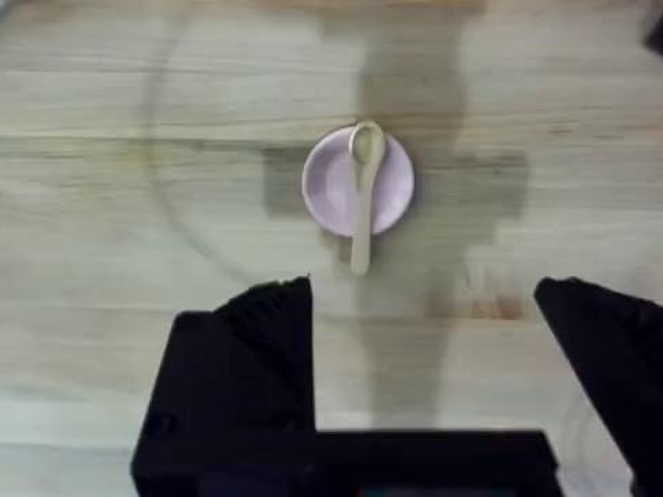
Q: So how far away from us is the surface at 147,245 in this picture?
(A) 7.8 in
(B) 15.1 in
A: B
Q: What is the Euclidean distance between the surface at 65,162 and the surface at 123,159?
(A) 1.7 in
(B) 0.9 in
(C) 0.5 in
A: A
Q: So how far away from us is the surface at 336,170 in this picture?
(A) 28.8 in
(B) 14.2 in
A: B
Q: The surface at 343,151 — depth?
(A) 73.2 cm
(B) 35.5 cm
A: B
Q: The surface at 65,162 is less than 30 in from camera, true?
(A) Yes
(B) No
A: A
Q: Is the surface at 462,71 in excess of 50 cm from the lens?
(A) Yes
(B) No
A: B
